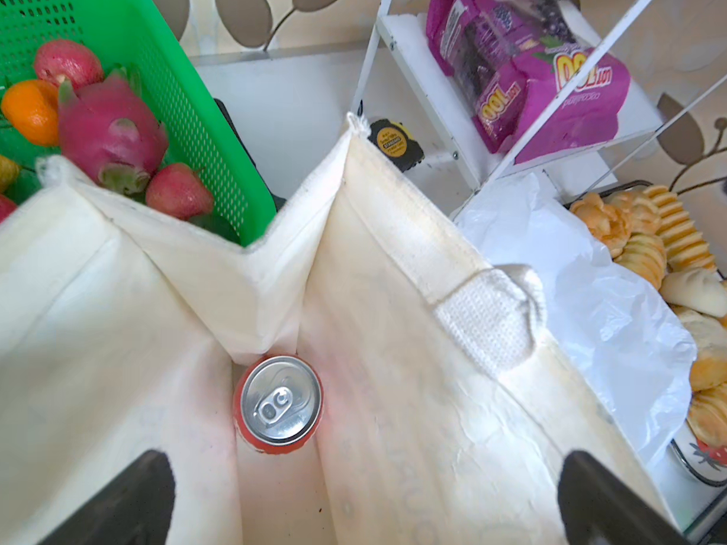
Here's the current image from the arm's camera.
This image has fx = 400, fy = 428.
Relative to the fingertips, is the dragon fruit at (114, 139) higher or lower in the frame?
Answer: In the frame, the dragon fruit at (114, 139) appears higher than the fingertips.
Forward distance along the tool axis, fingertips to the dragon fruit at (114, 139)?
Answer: In the gripper's forward direction, the gap from the tips to the dragon fruit at (114, 139) measures 0.290 m.
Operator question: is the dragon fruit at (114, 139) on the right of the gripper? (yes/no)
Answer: no
